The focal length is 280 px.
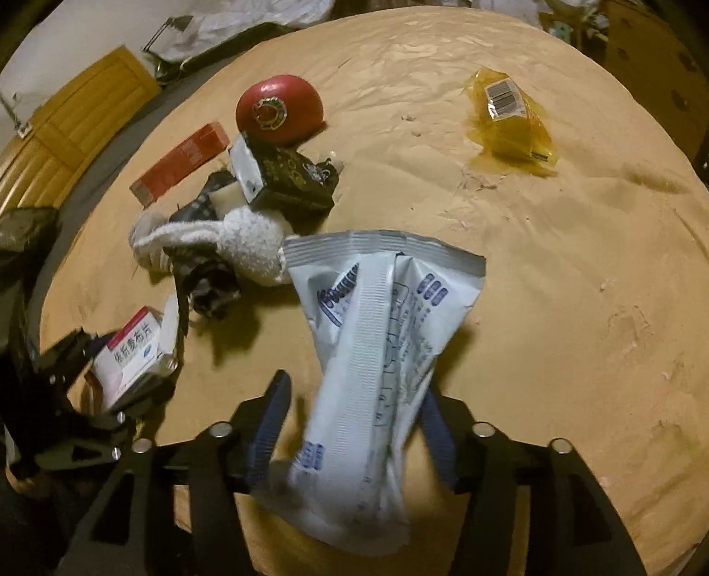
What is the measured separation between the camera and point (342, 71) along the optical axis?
14.04 inches

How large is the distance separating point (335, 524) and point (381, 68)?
1.627 feet

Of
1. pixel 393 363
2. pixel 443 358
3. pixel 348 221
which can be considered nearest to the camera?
pixel 393 363

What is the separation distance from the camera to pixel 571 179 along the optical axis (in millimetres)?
161

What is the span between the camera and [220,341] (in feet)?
0.556

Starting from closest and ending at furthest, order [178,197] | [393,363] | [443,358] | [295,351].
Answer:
[393,363]
[443,358]
[295,351]
[178,197]

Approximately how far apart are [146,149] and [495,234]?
0.765 m

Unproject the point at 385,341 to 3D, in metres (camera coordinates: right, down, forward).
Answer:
(0.011, 0.018, 0.095)

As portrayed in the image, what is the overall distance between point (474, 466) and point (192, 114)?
0.768 m

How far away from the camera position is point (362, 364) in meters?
0.094

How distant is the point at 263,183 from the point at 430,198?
0.107 meters

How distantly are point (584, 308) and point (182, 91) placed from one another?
1.413 metres

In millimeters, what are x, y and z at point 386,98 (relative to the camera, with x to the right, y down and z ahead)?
(37, -215, 266)

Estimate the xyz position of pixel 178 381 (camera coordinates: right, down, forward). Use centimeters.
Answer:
(-12.4, 6.4, 16.3)

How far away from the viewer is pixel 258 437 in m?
0.075

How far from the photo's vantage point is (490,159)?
0.597 ft

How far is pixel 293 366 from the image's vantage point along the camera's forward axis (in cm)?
15.0

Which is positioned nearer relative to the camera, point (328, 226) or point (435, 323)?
point (435, 323)

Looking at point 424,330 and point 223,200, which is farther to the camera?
point 223,200

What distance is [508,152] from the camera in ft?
0.573

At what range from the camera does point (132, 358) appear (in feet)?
0.473

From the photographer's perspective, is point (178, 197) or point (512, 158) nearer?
point (512, 158)
